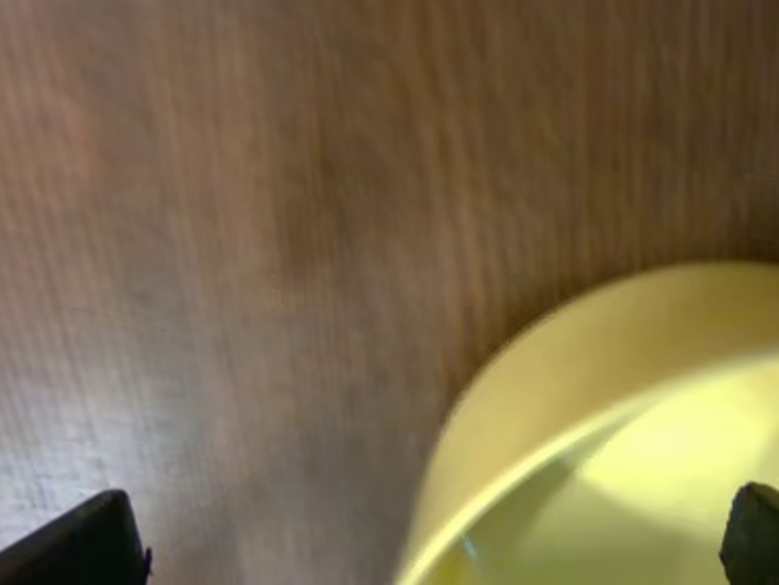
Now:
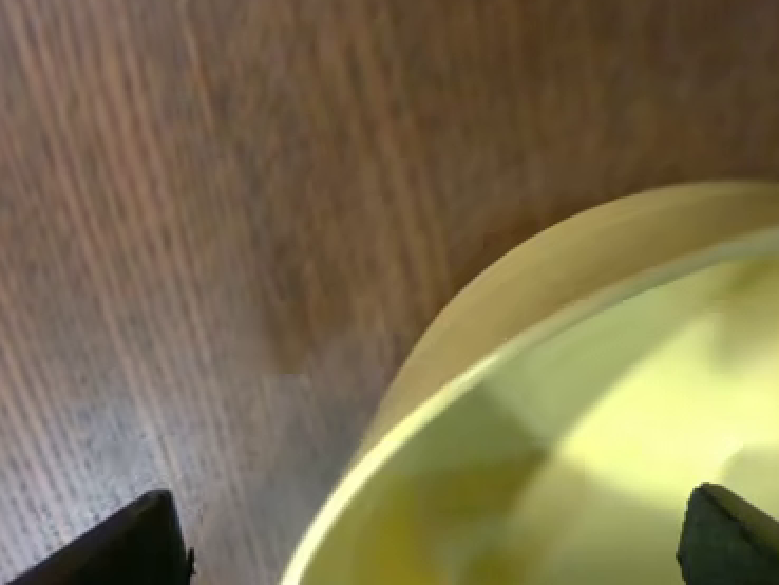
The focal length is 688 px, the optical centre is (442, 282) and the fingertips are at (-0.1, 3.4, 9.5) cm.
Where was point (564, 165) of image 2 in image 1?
[610, 240]
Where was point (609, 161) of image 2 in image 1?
[646, 238]
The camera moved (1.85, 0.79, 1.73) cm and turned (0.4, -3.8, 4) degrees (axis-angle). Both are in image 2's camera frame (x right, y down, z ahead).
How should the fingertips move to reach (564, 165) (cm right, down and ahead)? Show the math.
In image 1: (610, 240)
Lens distortion: small
Corrected for the turn = (610, 240) rotated by (-0.4, 3.8, -4) degrees = (656, 231)
Disparity in x = 656 − 564 = 92 px
Pixels from centre = 656 − 442 = 214 px
Depth = (focal length × move right − pixels from centre × move ahead) / disparity = (688 × 1.85 − 214 × 1.73) / 92 = (1272.8 − 370.22) / 92 = 902.58 / 92 = 9.8 cm
Right of the camera = (x − centre x) × depth / focal length = (564 − 442) × 9.8 / 688 = 1.7 cm
Down from the camera = (y − centre y) × depth / focal length = (165 − 282) × 9.8 / 688 = -1.7 cm
Offset = (right, down, depth) − fingertips = (1.7, -1.7, 9.8) − (-0.1, 3.4, 9.5) = (1.8, -5.1, 0.3) cm
Would closing now pinch that exact spot? no
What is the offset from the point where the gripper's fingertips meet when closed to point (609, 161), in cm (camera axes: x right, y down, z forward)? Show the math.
In image 1: (646, 238)
Lens distortion: small
Corrected for the turn = (646, 238) rotated by (-0.4, 3.8, -4) degrees = (693, 226)
Disparity in x = 693 − 609 = 84 px
Pixels from centre = 693 − 442 = 251 px
Depth = (focal length × move right − pixels from centre × move ahead) / disparity = (688 × 1.85 − 251 × 1.73) / 84 = (1272.8 − 434.23) / 84 = 838.57 / 84 = 10.0 cm
Right of the camera = (x − centre x) × depth / focal length = (609 − 442) × 10.0 / 688 = 2.4 cm
Down from the camera = (y − centre y) × depth / focal length = (161 − 282) × 10.0 / 688 = -1.8 cm
Offset = (right, down, depth) − fingertips = (2.4, -1.8, 10.0) − (-0.1, 3.4, 9.5) = (2.5, -5.2, 0.5) cm
Would closing now pinch that exact spot? no
